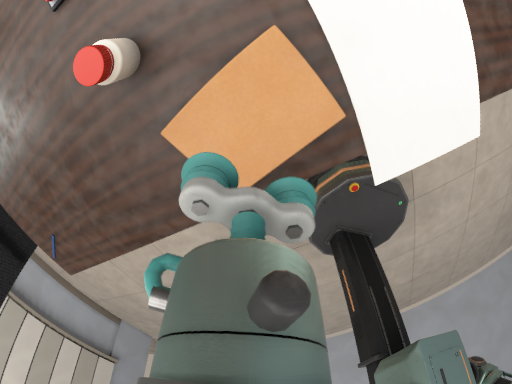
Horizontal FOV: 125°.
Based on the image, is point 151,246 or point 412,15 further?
point 151,246

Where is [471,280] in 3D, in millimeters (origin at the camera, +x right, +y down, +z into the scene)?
(3004, 1234, 2129)

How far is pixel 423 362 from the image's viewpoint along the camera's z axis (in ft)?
1.288

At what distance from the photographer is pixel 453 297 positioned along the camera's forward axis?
7.078 ft

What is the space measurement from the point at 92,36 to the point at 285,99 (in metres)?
0.304

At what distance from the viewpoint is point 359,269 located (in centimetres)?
90.8

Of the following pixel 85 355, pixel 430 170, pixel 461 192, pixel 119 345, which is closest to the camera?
pixel 430 170

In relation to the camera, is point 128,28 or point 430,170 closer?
point 128,28

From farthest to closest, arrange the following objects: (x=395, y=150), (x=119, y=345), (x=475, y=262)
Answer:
1. (x=119, y=345)
2. (x=475, y=262)
3. (x=395, y=150)

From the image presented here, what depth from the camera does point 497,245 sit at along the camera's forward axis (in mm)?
1792

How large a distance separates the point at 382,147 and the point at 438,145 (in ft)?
0.416

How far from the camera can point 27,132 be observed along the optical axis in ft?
1.007

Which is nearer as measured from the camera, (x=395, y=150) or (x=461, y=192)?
(x=395, y=150)

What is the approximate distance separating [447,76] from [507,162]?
198.4 cm

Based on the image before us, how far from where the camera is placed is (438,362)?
0.388 m

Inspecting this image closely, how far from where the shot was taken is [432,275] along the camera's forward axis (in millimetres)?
1958

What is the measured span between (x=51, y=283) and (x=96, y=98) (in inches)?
115.54

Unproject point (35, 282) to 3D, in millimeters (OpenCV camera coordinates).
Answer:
(-2483, 1019, 1674)

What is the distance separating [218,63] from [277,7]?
10.8 centimetres

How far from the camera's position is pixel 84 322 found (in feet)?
6.701

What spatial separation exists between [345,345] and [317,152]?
3.272 metres

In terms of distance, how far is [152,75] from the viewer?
279mm

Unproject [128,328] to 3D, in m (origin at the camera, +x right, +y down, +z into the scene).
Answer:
(-1.779, 1.904, 2.561)
